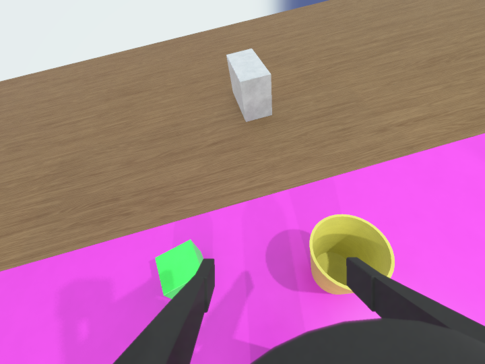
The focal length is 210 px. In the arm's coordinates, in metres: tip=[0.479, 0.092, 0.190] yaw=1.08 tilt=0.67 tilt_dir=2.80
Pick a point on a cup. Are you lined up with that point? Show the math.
Cup: pixel (343, 244)
Going straight down, the gripper lands at: (279, 304)
Gap right in the image ≈ 0.093 m
Gap up in the image ≈ 0.063 m
Image right, in the arm's axes = (cos(yaw), sin(yaw)) = (cos(1.08), sin(1.08)) = (0.471, 0.882)
Image up, in the arm's axes = (-sin(yaw), cos(yaw)) = (-0.882, 0.471)
Move = gap right * image right + gap up * image up = 0.093 * (0.471, 0.882) + 0.063 * (-0.882, 0.471) = (-0.012, 0.112) m
Target = tip + move = (0.479, 0.092) + (-0.012, 0.112) = (0.467, 0.204) m
Distance to move = sqrt((-0.012)^2 + 0.112^2) = 0.113 m
Lined up (within 0.02 m)? 0.113 >= 0.02, so no
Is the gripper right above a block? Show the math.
Block: pixel (178, 267)
Going straight down, the gripper lands at: (279, 304)
Gap right in the image ≈ -0.126 m
Gap up in the image ≈ 0.038 m
Image right, in the arm's axes = (cos(yaw), sin(yaw)) = (cos(1.08), sin(1.08)) = (0.471, 0.882)
Image up, in the arm's axes = (-sin(yaw), cos(yaw)) = (-0.882, 0.471)
Move = gap right * image right + gap up * image up = -0.126 * (0.471, 0.882) + 0.038 * (-0.882, 0.471) = (-0.093, -0.093) m
Target = tip + move = (0.479, 0.092) + (-0.093, -0.093) = (0.386, -0.001) m
Distance to move = sqrt((-0.093)^2 + (-0.093)^2) = 0.132 m
Lined up (within 0.02 m)? 0.132 >= 0.02, so no
